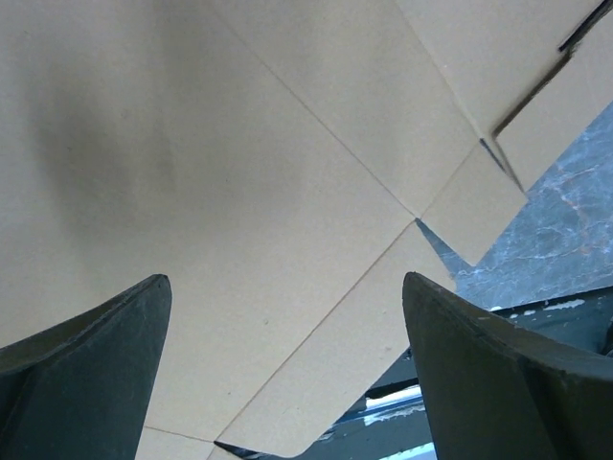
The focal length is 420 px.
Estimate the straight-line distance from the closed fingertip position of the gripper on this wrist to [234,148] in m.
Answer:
0.07

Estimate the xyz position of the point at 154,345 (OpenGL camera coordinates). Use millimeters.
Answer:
(-48, -37, -129)

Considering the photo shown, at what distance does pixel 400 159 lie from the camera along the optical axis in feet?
0.75

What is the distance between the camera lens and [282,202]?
0.21 m

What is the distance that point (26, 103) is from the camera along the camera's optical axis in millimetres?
146

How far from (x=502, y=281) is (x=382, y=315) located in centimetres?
9.9

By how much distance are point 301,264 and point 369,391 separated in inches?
4.86

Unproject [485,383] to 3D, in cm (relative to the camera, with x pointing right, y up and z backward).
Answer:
(3.7, -3.2, -8.8)

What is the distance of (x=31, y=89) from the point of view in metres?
0.14

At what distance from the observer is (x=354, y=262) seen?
24.4 cm

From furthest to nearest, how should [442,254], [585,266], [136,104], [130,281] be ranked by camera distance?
[585,266] → [442,254] → [130,281] → [136,104]

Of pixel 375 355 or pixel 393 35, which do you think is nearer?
pixel 393 35

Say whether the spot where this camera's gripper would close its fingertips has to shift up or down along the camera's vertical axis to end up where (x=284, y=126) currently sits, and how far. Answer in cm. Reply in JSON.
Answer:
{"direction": "up", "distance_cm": 6.8}

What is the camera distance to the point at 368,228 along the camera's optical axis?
23.8 centimetres

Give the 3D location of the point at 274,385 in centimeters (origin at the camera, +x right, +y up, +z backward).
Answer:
(-2.0, -9.7, -25.6)

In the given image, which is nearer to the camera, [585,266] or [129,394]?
[129,394]

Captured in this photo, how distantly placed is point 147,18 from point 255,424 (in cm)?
23.3

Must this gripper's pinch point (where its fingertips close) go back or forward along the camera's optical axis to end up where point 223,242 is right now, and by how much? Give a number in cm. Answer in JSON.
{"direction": "forward", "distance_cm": 5.8}

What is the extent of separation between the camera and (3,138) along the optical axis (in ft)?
0.48

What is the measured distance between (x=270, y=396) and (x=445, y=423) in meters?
0.17

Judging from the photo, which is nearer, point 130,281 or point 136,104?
point 136,104

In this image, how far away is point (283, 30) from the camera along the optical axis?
0.18 metres

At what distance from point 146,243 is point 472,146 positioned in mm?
188

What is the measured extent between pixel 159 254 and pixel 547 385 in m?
0.17

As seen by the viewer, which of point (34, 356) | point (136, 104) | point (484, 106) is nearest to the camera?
point (34, 356)

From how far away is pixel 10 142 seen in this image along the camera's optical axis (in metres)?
0.15

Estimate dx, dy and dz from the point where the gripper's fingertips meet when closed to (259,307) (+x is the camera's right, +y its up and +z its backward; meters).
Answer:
(-0.019, -0.024, -0.082)
